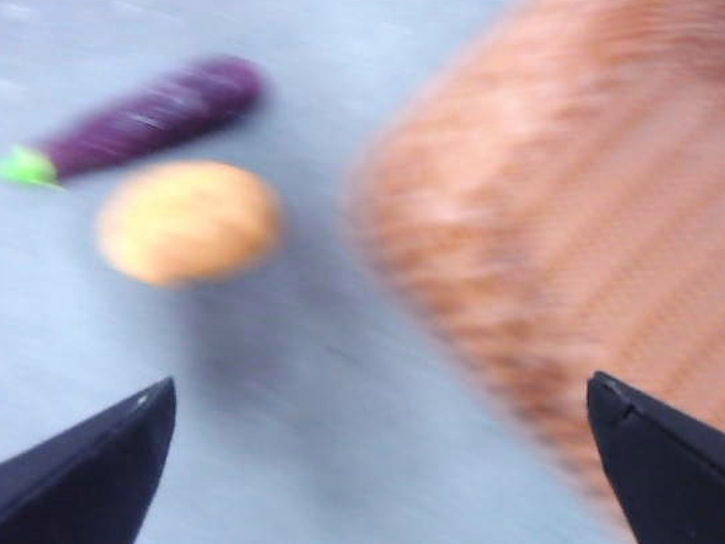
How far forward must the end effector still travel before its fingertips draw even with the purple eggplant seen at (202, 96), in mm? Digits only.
285
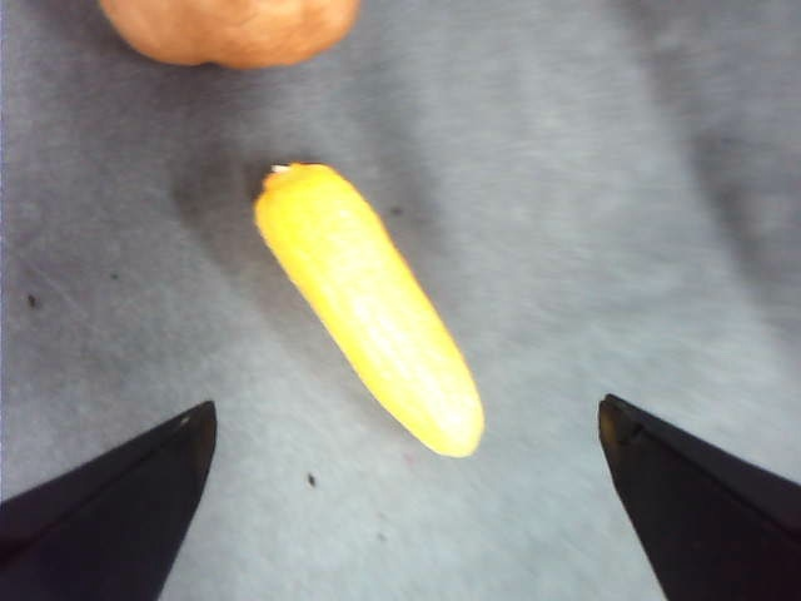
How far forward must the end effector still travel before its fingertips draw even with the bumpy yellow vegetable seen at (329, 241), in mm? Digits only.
88
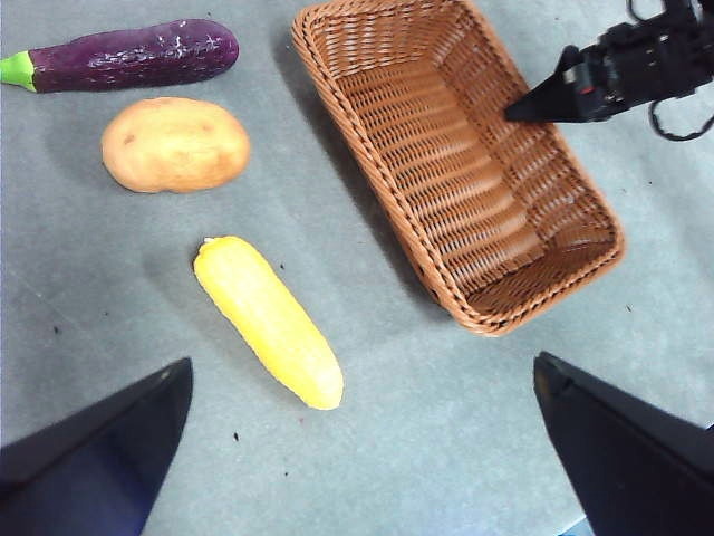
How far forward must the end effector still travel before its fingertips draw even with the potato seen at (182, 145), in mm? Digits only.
219
